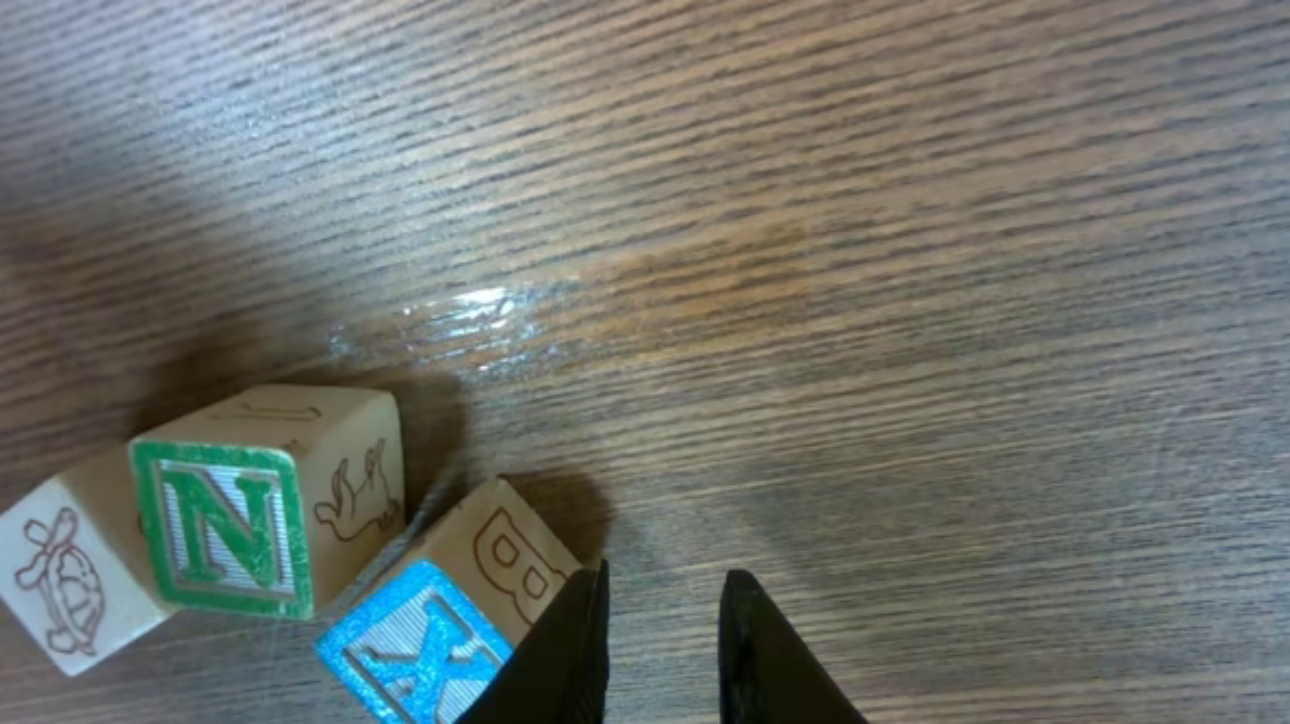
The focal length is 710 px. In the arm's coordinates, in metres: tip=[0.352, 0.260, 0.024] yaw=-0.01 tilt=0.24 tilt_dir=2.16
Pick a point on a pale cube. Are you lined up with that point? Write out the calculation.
Pale cube: at (55, 586)
Where the gripper would land: (691, 490)
Gap right in the picture: about -0.107 m
Gap up in the picture: about -0.013 m
Picture right, in the arm's axes = (cos(yaw), sin(yaw)) = (cos(-0.01), sin(-0.01)) = (1.000, -0.010)
Picture up, in the arm's axes = (-sin(yaw), cos(yaw)) = (0.010, 1.000)
Move = gap right * picture right + gap up * picture up = -0.107 * (1.000, -0.010) + (-0.013) * (0.010, 1.000) = (-0.107, -0.012) m
New position = tip + move = (0.352, 0.260) + (-0.107, -0.012) = (0.245, 0.248) m
Length of the move = sqrt((-0.107)^2 + (-0.012)^2) = 0.108 m
Lined up (within 0.02 m)? 0.108 >= 0.02, so no
